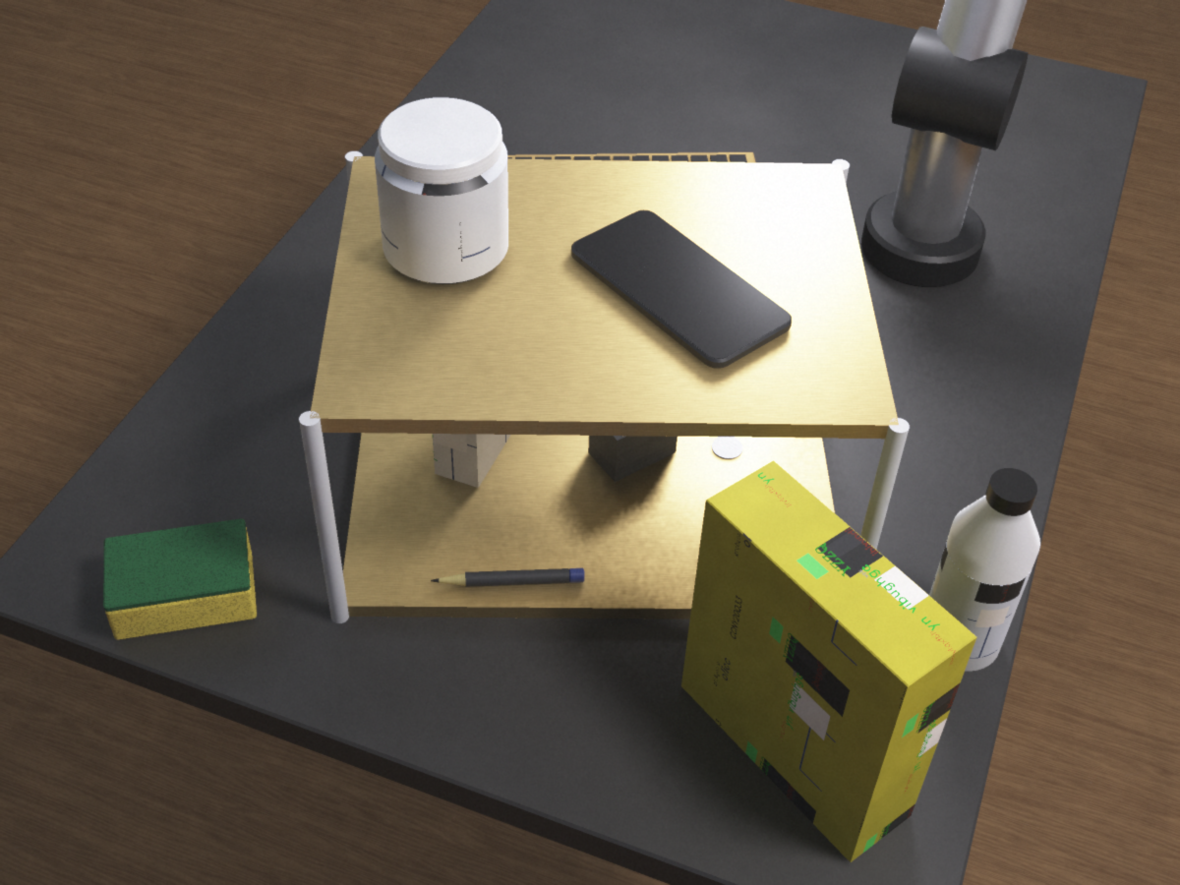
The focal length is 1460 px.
What distance is there between the pen at [515, 577] and the box at [819, 657]? -> 27.7 centimeters
Estimate the true distance between the jar at [442, 190] and pixel [753, 805]. -> 44.6 centimeters
Based on this photo, what's the distance between the sponge at [178, 578] and pixel [455, 164]? -> 35.0 centimeters
Who's farther from the camera here, the box at [819, 657] or the pen at [515, 577]? -> the pen
Depth reading at the sponge at [178, 578]? -> 101.8 centimeters
Report the point-to-point distance between pixel [611, 185] and pixel [463, 518]. -> 27.2 centimeters
